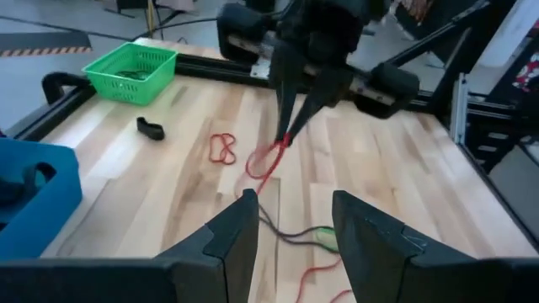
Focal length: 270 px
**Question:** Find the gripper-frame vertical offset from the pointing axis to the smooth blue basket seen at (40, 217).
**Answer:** Down: 9.2 centimeters.

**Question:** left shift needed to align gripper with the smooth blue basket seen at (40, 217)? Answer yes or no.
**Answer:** Yes.

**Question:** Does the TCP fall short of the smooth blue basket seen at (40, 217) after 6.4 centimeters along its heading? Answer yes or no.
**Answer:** Yes.

